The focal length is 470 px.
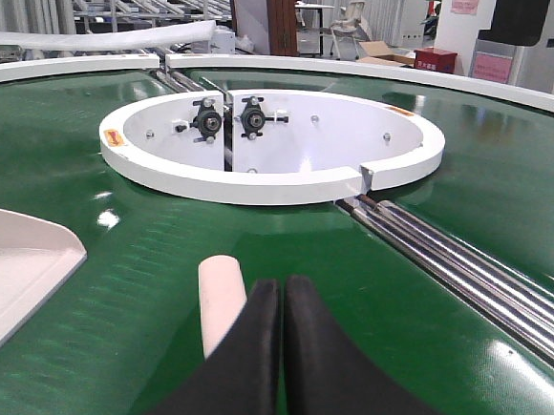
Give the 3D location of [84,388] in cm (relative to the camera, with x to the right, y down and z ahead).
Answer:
(-14.8, 14.0, 37.0)

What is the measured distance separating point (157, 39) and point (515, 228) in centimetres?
165.5

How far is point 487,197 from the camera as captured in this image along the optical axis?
0.746m

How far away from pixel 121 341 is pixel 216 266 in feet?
0.337

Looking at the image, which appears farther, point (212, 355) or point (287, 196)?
point (287, 196)

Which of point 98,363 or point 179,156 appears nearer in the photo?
point 98,363

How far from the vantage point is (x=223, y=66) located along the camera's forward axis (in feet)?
5.268

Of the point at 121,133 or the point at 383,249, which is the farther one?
the point at 121,133

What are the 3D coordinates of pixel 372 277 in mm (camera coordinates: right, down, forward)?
(106, 77, 523)

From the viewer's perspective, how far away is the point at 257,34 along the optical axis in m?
2.158

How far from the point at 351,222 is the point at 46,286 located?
14.68 inches

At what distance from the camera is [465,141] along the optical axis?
1011 mm

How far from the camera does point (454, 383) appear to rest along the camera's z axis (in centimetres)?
39.1

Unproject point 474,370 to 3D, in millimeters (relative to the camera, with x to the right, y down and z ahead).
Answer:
(167, 138, 405)

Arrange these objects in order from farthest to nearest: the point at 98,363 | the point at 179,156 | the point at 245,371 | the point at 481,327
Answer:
1. the point at 179,156
2. the point at 481,327
3. the point at 98,363
4. the point at 245,371

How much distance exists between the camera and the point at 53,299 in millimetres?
463

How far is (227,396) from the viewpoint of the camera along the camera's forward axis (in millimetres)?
69

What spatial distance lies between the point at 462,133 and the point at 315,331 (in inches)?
42.61

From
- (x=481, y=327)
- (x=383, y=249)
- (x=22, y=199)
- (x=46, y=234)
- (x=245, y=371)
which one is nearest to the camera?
(x=245, y=371)

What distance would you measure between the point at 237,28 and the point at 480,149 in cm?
170.1

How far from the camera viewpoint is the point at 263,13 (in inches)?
80.72

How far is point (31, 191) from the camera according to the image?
673 millimetres

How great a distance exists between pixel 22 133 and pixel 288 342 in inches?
37.06
